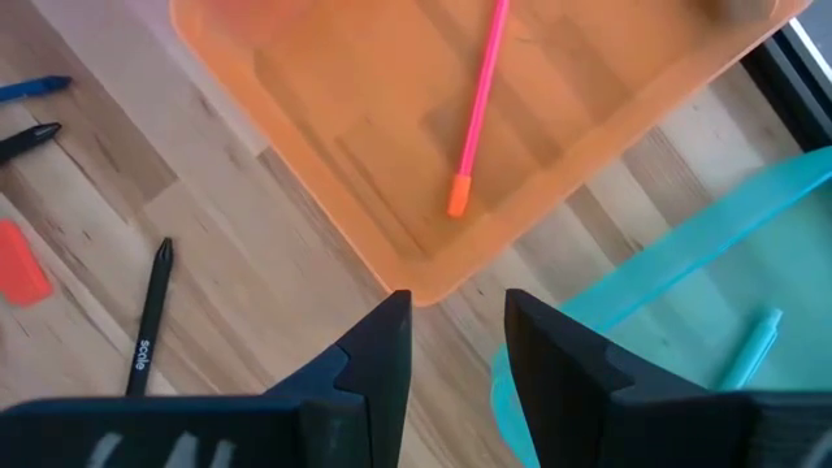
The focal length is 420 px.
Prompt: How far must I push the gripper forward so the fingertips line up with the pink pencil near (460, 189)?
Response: I'd say 0.153 m.

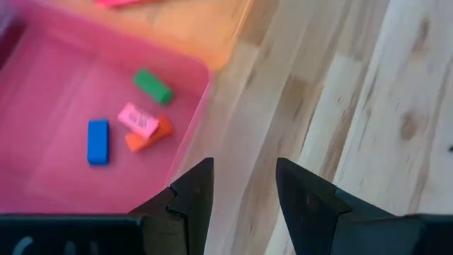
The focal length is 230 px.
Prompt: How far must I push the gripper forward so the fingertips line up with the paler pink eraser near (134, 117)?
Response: I'd say 0.140 m.

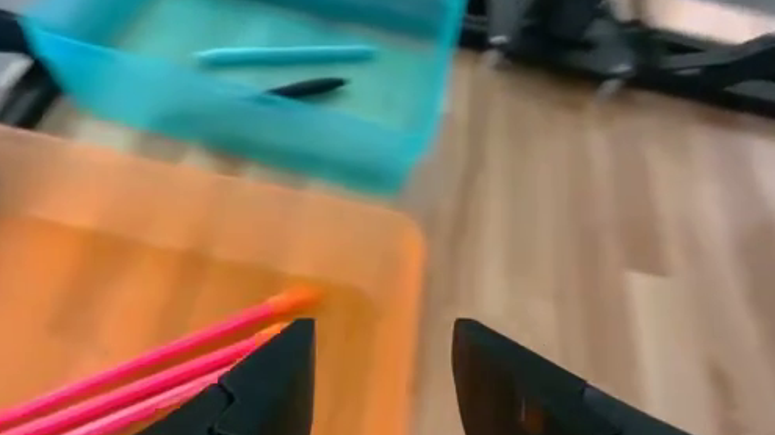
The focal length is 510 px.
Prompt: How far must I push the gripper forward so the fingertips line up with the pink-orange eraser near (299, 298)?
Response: I'd say 0.169 m.

